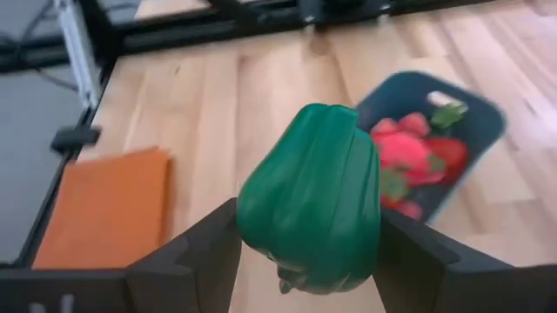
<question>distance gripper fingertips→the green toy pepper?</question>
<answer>Approx. 3.5 cm.</answer>
